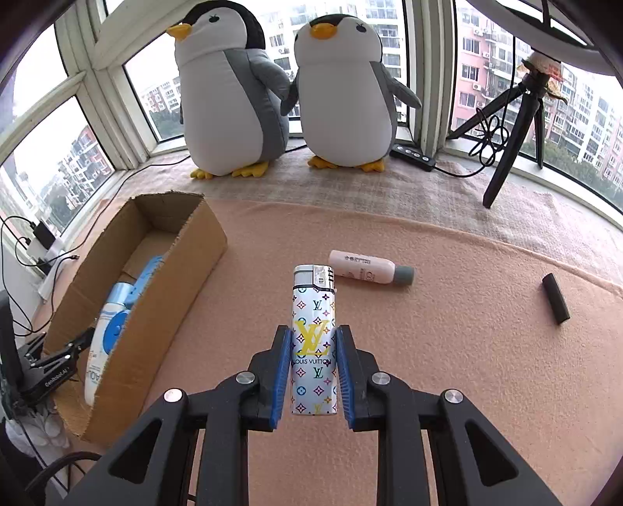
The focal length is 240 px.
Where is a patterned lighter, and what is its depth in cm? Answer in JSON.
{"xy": [314, 382], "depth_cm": 10.2}
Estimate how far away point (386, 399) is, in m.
0.07
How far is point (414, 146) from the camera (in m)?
0.31
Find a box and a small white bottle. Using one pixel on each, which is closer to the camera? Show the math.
Box: pixel (161, 306), depth ≈ 16.9 cm
Small white bottle: pixel (347, 264), depth ≈ 19.2 cm
Depths: 16.9 < 19.2
Closer to the camera: box
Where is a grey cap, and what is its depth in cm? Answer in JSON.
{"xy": [403, 273], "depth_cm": 18.3}
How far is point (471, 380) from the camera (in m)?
0.14
